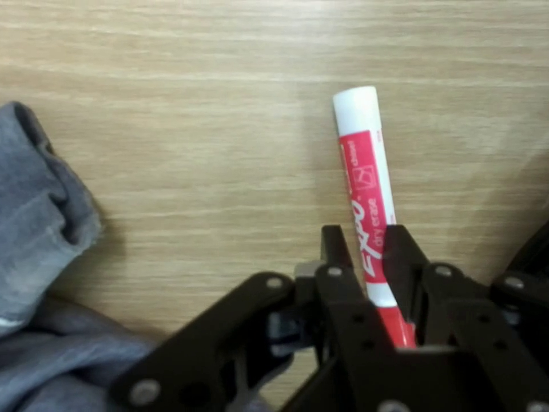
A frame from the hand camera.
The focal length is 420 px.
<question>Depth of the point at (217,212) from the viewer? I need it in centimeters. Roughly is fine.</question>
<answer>I'd say 19 centimeters.</answer>
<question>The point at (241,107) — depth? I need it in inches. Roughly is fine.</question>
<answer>About 7 inches.</answer>
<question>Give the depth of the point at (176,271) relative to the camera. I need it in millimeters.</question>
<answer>Maybe 196 millimeters.</answer>
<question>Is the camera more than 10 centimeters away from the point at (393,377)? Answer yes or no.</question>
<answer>No.</answer>
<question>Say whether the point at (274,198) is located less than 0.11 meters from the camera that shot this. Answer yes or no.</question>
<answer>No.</answer>
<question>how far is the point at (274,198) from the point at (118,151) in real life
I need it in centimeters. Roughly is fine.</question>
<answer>Just about 7 centimeters.</answer>
